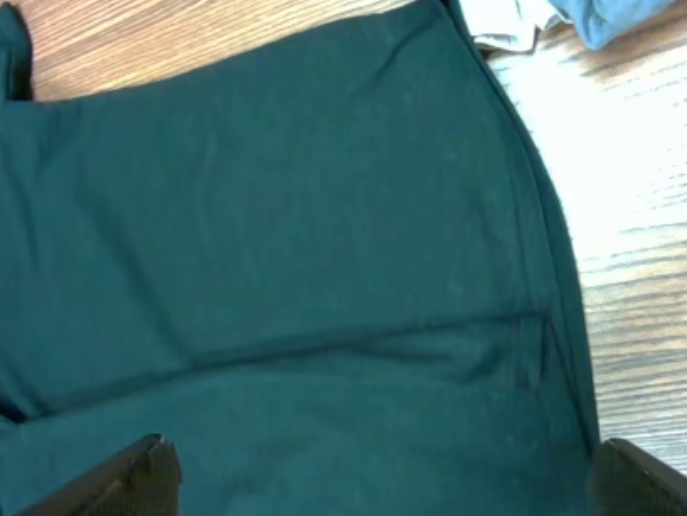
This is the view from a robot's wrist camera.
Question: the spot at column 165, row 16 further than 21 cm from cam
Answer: yes

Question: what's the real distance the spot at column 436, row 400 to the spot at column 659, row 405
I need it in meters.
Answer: 0.122 m

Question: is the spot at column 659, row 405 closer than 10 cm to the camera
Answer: no

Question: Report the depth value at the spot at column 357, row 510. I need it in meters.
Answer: 0.348 m

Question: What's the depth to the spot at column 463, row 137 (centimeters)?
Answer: 31.2 cm

